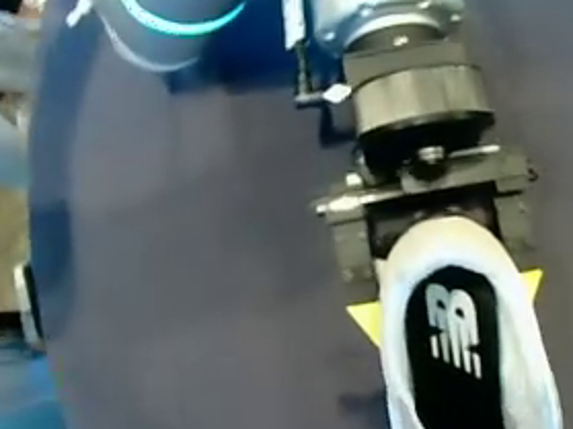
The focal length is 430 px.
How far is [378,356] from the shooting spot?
288 mm

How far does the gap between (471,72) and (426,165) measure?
0.221ft

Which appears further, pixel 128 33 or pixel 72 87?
pixel 72 87

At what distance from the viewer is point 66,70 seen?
459 mm

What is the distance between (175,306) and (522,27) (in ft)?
1.21

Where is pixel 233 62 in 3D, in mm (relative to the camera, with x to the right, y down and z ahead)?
(-54, -136, 374)

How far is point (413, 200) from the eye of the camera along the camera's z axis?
0.25m

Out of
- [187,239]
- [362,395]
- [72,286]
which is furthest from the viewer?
[72,286]

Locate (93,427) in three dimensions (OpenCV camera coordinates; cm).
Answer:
(-20.5, 19.4, 36.3)

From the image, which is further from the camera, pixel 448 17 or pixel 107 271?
pixel 107 271

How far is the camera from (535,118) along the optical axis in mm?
282

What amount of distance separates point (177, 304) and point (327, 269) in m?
0.13

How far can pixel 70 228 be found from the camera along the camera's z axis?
406mm

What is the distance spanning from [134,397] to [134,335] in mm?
55

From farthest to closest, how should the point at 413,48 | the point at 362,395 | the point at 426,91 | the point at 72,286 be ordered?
the point at 72,286
the point at 362,395
the point at 413,48
the point at 426,91

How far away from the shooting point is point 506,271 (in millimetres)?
184

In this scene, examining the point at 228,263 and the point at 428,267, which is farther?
the point at 228,263

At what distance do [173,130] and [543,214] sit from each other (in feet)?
1.03

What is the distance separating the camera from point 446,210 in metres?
0.25

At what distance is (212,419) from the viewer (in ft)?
1.06

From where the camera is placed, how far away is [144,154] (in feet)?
1.27

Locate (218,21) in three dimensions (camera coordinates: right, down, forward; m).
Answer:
(-0.056, -0.140, 0.292)

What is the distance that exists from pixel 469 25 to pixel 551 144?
122 mm
